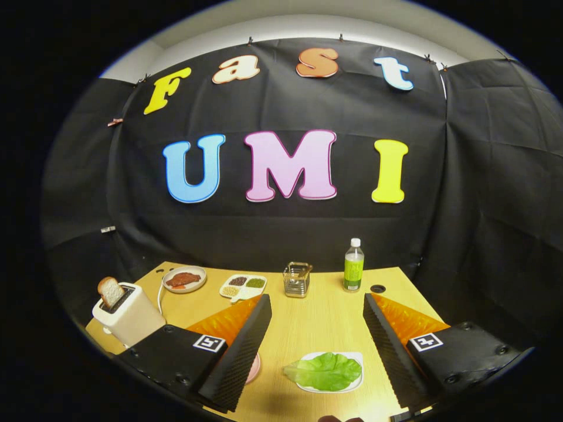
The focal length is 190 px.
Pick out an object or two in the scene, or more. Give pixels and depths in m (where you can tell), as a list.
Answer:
- pink plate [254,369]
- small glass holder [297,279]
- small white tray [355,356]: 0.286 m
- white cap [355,242]: 0.541 m
- white toaster [128,317]
- table [316,328]: 0.419 m

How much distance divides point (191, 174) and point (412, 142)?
1006mm

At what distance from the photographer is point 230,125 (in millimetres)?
730

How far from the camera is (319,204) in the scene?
76.5cm

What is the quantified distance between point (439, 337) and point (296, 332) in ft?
1.563

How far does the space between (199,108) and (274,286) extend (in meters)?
0.948

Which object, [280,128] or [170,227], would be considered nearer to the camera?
[280,128]

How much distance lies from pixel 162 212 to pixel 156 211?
4.5 centimetres

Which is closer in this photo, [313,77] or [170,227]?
[313,77]

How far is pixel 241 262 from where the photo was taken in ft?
2.796

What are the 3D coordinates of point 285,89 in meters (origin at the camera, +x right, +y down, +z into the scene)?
(-0.016, -0.604, 0.678)

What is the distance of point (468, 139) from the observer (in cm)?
51.7

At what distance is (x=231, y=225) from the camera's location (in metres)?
0.821

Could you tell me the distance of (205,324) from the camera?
0.298ft

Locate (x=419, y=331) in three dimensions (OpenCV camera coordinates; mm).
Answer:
(68, 74, 62)

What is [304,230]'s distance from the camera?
793 mm

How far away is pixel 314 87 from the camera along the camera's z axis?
666 millimetres
